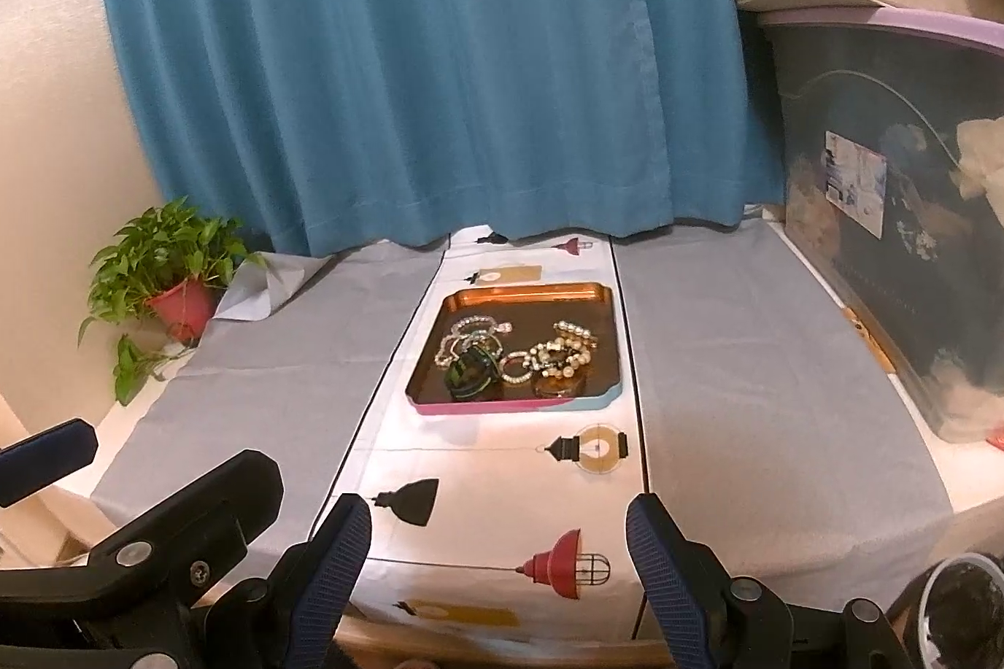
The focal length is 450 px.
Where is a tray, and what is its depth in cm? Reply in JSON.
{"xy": [532, 308], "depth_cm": 65.3}
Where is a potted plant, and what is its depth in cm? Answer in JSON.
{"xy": [171, 259], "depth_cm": 68.7}
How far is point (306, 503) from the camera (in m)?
0.442
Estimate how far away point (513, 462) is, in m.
0.438
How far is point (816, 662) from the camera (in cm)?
6.2
